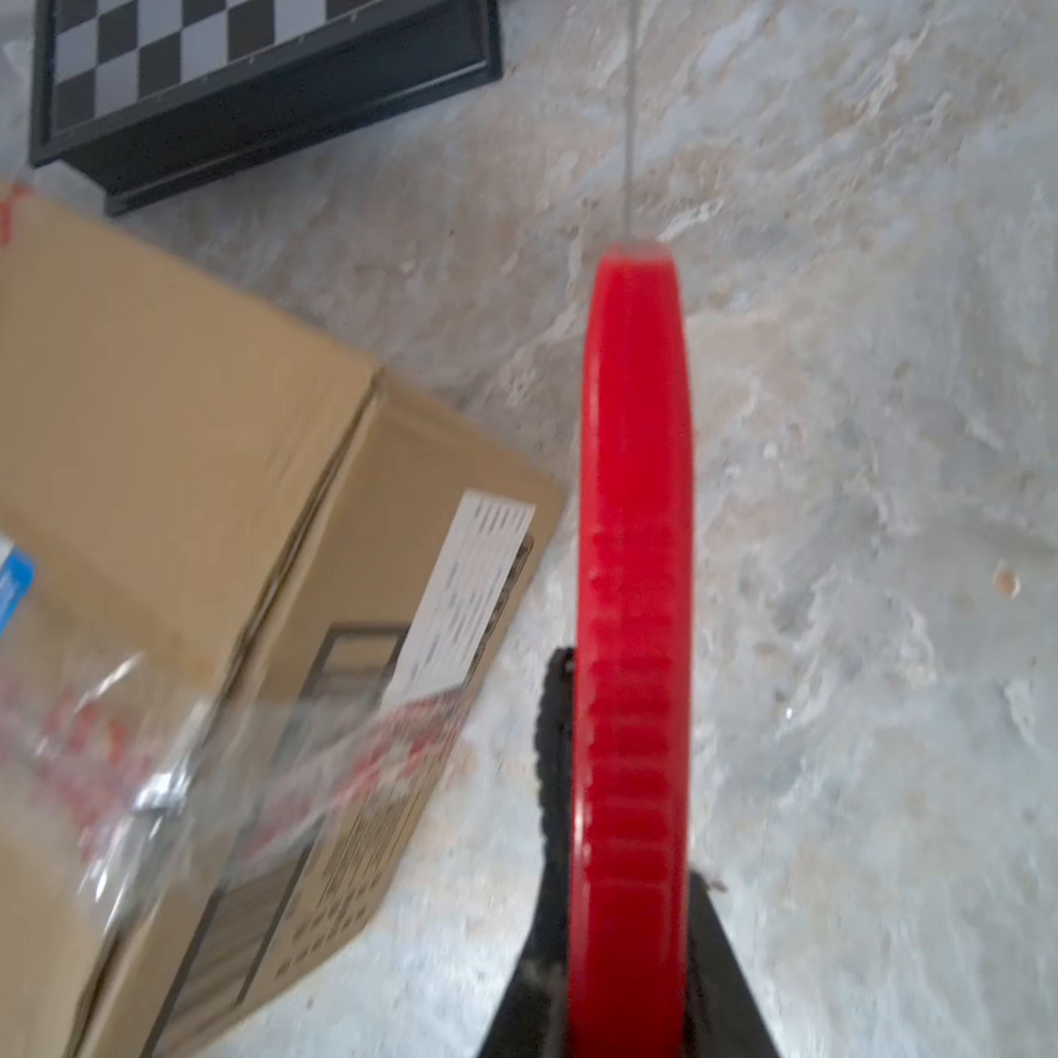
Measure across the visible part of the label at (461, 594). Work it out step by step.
Actual span ≈ 7.0 cm
Edge pixels: (419, 698), (501, 497)
Apparent span = √((501 - 419)² + (698 - 497)²) = 217 px
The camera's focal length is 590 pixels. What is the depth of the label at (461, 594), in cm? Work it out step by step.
Depth = focal length × actual span / apparent span = 590 × 7.0 / 217 = 19.0 cm
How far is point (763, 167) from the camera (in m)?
0.246
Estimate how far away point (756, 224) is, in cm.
24.4
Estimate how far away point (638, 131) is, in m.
0.263
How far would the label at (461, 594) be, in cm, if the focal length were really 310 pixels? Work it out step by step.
Depth = focal length × actual span / apparent span = 310 × 7.0 / 217 = 10.0 cm
